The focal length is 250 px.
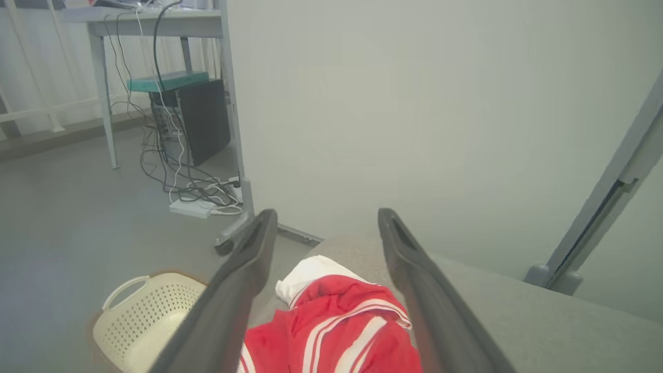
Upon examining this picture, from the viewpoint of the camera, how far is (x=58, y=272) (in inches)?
32.62

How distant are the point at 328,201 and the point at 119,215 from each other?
99.3 cm

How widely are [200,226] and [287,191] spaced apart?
471mm

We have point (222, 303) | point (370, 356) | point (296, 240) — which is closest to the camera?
point (222, 303)

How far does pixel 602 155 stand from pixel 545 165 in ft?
0.322

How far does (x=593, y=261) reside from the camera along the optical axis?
0.584m

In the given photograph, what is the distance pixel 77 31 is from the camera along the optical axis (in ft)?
5.850

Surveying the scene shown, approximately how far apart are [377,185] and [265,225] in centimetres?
66.4

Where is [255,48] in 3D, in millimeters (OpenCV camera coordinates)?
(-219, -419, 711)

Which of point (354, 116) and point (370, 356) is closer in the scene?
point (370, 356)

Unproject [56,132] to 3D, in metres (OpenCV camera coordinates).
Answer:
(-2.111, -0.493, 1.828)

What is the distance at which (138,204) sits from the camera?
3.935ft

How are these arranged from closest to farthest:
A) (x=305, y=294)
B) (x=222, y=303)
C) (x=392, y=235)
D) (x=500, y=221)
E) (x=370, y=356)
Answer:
1. (x=222, y=303)
2. (x=392, y=235)
3. (x=370, y=356)
4. (x=305, y=294)
5. (x=500, y=221)

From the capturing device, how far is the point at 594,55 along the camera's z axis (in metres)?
0.429

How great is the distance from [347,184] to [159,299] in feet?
2.006

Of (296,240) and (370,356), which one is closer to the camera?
(370,356)

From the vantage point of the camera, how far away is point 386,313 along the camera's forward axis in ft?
0.981

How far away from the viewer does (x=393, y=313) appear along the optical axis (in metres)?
0.300

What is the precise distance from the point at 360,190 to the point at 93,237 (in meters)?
1.090

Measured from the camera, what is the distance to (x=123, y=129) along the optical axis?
2.189 meters

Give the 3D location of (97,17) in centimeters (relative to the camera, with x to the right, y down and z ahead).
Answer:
(-95.7, -73.0, 96.6)

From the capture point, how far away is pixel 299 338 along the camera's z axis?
0.869 feet

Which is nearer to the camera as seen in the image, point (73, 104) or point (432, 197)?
point (432, 197)
